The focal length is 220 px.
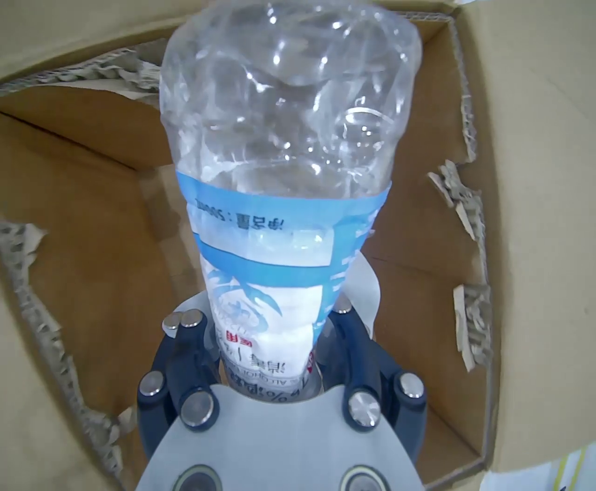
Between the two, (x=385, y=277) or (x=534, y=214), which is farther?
(x=385, y=277)

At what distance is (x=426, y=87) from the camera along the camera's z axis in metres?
0.13

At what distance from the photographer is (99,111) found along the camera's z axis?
116 mm

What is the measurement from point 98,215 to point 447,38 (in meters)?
0.24

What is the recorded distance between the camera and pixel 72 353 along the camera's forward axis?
110 millimetres

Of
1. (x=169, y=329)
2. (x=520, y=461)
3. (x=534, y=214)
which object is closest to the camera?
(x=169, y=329)

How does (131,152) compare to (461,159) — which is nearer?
(461,159)

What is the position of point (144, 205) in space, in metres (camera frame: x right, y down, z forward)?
(-0.154, -0.044, 0.224)

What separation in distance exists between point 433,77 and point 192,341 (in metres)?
0.18

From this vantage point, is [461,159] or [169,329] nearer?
[169,329]

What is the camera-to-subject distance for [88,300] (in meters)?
0.13

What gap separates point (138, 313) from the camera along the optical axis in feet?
0.57

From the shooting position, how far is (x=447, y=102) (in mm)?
119

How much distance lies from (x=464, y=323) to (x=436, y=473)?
0.12 metres

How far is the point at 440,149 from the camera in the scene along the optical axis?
0.13 metres

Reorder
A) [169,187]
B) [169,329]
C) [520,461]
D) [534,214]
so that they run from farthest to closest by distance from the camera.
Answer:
1. [169,187]
2. [520,461]
3. [534,214]
4. [169,329]

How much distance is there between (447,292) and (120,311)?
0.757 feet

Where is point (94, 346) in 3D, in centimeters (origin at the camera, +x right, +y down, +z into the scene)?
(-11.6, 5.6, 12.5)

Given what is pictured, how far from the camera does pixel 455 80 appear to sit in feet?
0.37

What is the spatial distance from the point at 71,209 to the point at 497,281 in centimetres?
25.3

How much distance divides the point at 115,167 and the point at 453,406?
1.137 feet

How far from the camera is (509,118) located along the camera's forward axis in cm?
10.7

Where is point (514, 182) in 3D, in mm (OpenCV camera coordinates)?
(116, -35, 113)
